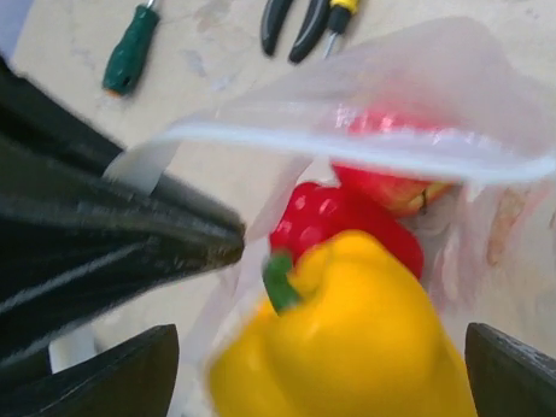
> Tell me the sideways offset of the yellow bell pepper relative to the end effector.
Right: 0.7 cm.
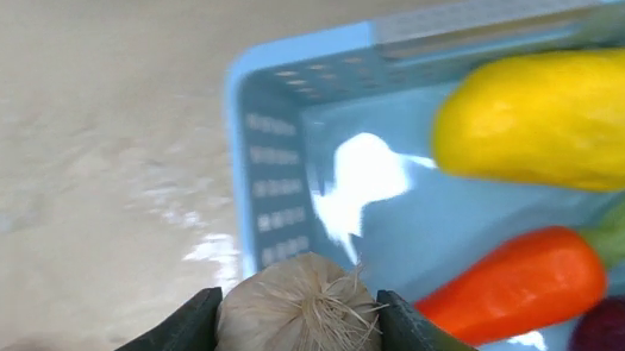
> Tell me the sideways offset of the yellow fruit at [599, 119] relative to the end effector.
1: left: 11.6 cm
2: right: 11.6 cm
2
